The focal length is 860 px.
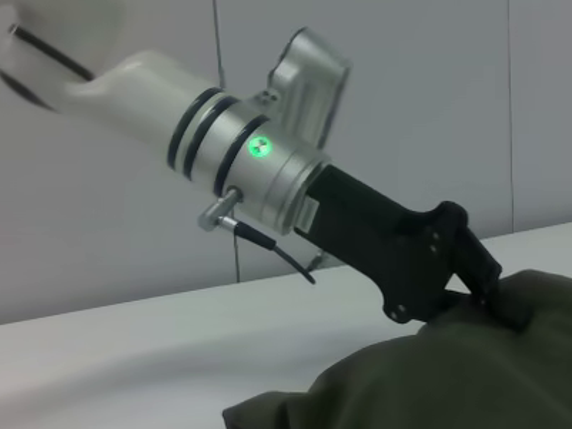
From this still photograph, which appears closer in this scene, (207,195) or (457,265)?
(457,265)

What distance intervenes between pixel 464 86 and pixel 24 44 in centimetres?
63.4

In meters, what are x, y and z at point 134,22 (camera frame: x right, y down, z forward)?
(-0.149, -0.190, 0.865)

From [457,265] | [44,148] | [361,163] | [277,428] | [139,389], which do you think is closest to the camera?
[277,428]

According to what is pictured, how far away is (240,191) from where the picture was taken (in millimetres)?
534

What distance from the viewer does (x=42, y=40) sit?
1.782 feet

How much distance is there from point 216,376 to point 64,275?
30.2cm

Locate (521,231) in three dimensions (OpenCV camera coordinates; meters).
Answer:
(0.307, 0.022, 1.119)

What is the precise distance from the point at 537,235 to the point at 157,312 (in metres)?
0.49

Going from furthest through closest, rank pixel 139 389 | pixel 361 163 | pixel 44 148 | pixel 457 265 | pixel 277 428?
1. pixel 361 163
2. pixel 44 148
3. pixel 139 389
4. pixel 457 265
5. pixel 277 428

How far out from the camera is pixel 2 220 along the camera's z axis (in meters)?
0.83

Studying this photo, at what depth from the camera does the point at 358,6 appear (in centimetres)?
97.2

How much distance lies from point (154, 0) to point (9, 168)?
21.8 cm

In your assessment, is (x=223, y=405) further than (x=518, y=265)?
No

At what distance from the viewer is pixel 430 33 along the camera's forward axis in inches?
40.07

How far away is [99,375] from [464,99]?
23.70 inches

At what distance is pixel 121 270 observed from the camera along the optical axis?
884 millimetres

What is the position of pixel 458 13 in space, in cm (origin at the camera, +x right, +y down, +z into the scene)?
(20.6, -24.1, 103.3)

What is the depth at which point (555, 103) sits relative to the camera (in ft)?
3.66

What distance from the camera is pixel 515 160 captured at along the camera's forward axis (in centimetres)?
109.8

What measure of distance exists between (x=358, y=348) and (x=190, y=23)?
40.8 cm

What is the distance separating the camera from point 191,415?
0.54m
